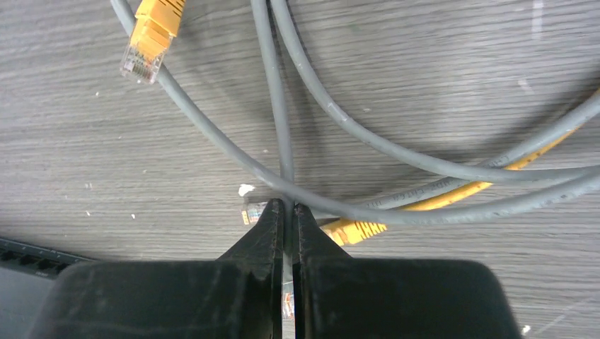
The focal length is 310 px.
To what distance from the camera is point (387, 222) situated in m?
0.15

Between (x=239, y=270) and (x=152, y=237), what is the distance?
0.19 meters

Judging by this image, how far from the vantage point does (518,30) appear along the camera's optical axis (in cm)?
12.3

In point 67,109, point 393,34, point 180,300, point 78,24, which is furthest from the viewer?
point 67,109

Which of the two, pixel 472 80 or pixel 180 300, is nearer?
pixel 180 300

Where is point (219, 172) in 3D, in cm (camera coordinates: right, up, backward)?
(-4.4, 0.0, -17.4)

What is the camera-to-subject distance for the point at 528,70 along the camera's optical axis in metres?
0.13

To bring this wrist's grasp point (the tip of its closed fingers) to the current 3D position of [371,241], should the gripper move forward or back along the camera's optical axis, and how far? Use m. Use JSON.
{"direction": "forward", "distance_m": 0.025}

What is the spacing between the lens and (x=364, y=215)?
14.4 cm

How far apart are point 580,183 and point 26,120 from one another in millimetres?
294

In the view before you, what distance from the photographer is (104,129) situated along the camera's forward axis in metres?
0.18

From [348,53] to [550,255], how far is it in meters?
0.15

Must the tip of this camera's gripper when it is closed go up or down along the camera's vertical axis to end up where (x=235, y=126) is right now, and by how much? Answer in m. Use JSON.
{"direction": "up", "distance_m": 0.043}

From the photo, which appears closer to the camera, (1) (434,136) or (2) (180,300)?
(2) (180,300)

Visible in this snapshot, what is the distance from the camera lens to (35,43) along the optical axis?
16.2 cm

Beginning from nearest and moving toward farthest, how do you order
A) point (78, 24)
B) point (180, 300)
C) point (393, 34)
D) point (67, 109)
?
point (180, 300) < point (393, 34) < point (78, 24) < point (67, 109)

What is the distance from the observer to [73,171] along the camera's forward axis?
0.19 metres

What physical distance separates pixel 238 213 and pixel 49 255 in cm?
15.3

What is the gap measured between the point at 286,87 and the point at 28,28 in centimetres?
14.1

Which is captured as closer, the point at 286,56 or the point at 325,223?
the point at 286,56

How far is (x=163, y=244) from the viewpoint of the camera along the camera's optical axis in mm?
203

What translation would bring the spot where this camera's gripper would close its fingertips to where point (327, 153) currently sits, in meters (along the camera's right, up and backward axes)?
(0.019, 0.028, -0.009)

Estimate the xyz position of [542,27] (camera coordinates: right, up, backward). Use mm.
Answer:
(98, 58, -121)

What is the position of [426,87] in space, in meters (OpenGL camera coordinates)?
(0.059, 0.039, -0.137)

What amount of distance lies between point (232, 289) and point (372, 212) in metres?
0.12

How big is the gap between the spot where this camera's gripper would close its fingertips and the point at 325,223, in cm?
2.9

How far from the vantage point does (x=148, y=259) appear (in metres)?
0.21
